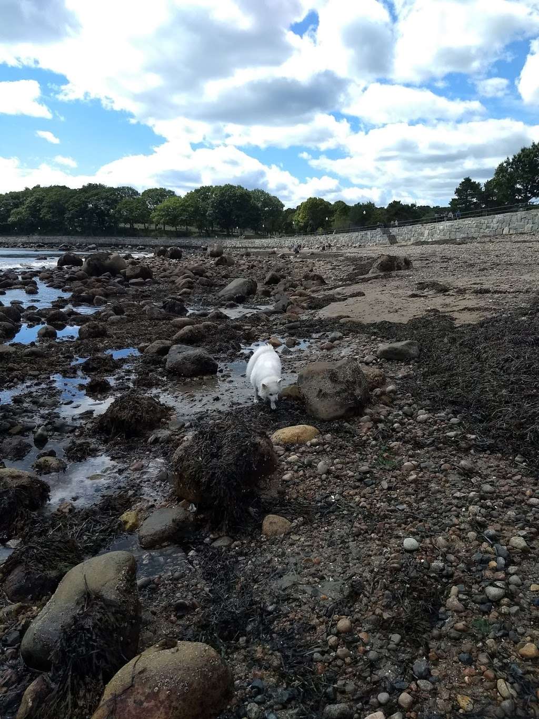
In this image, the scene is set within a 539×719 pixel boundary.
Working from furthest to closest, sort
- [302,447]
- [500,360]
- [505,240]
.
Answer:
[505,240], [500,360], [302,447]

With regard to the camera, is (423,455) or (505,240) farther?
(505,240)

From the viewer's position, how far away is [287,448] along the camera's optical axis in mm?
6691

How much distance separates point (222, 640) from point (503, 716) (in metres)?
2.04

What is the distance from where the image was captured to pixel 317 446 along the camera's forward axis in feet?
21.8

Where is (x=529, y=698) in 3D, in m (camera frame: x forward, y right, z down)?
(2.93, 1.62, 2.11)

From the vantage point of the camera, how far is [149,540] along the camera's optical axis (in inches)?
201

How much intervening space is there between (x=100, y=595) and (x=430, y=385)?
20.2 ft

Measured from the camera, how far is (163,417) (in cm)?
844

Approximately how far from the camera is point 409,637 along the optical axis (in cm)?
350

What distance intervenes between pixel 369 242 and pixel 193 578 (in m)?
47.6

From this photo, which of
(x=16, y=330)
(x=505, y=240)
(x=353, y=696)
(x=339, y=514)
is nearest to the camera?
(x=353, y=696)

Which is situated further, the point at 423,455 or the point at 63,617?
the point at 423,455

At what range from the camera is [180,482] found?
5746 millimetres

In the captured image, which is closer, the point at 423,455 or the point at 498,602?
the point at 498,602

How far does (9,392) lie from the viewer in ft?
33.3

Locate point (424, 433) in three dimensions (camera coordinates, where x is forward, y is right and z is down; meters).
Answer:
(6.59, 2.18, 1.04)

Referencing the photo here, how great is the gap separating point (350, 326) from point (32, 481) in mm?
10031

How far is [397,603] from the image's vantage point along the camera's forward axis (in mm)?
3801

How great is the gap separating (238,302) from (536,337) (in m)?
15.0

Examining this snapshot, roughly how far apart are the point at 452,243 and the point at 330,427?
30643mm

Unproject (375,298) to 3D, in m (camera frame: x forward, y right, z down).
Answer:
(17.66, 3.97, -2.28)

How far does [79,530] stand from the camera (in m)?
5.39
